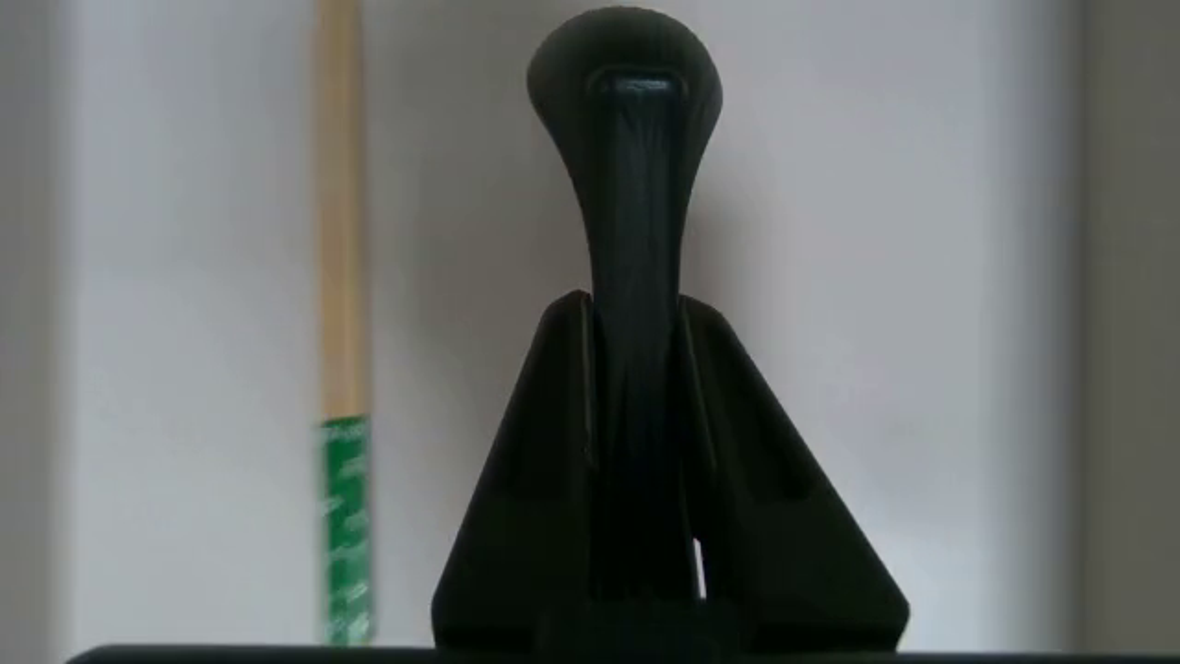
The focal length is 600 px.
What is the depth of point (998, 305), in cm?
17.9
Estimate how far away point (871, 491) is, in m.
0.181
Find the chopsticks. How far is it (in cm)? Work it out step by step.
Position in the image: (340, 277)
Edge pixels: (319, 322), (365, 322)
Size in pixels = 365 - 319 = 46 px
Actual size: about 1.4 cm
Depth = focal length * actual size / size in pixels = 600 * 1.4 / 46 = 18.3 cm
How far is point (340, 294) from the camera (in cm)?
17.8
